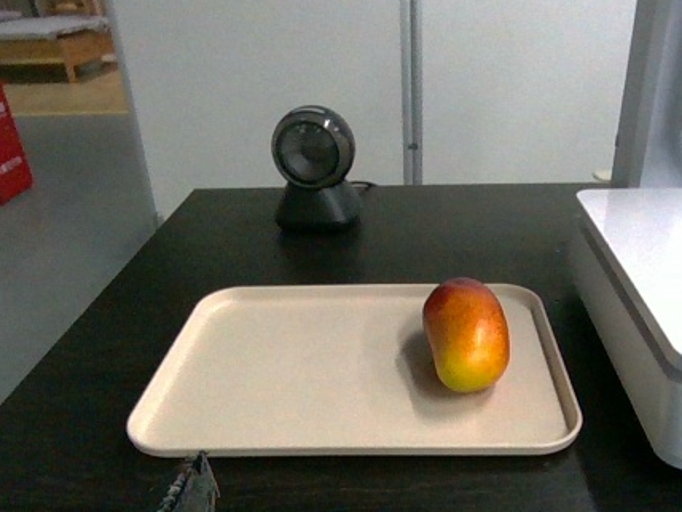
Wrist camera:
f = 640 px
### camera frame is x forward, y left, z up. where is the mango, in cm?
[44.3, -3.8, -0.5]

### xyz of the round barcode scanner relative to the camera, in cm, axes x forward, y left, z up.
[71.7, 10.7, 18.0]

